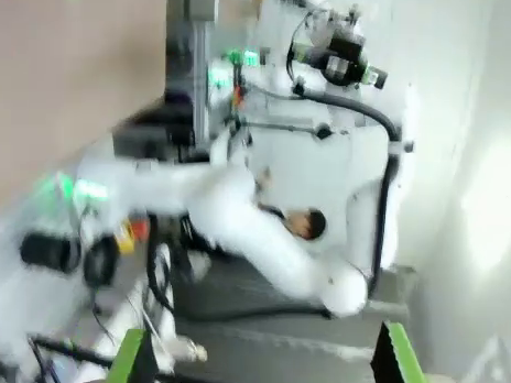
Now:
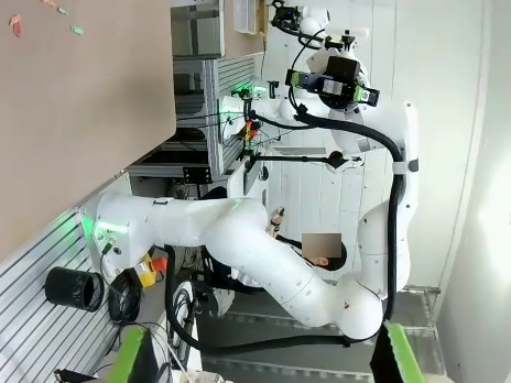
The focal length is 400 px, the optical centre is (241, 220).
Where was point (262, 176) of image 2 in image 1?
[246, 143]
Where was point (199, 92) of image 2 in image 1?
[188, 54]
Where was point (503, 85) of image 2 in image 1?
[498, 74]
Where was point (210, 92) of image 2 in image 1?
[200, 56]
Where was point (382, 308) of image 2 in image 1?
[366, 286]
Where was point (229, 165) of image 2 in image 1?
[213, 129]
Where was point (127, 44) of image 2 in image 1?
[120, 1]
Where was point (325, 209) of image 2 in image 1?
[307, 180]
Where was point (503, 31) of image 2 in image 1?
[503, 21]
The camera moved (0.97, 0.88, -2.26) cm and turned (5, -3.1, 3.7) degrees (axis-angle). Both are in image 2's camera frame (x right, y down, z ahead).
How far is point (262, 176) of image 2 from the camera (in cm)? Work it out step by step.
Same point in image 1: (246, 143)
Lens distortion: small
Corrected for the turn = (246, 143) rotated by (-5, 3.1, -3.7) degrees = (264, 178)
Shift in x = 264 - 262 = 2 px, too small to triangulate
Estimated depth: about 275.9 cm
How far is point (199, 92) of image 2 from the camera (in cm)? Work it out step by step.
Same point in image 1: (188, 54)
Lens distortion: too large to triangulate
Estimated depth: about 239.4 cm
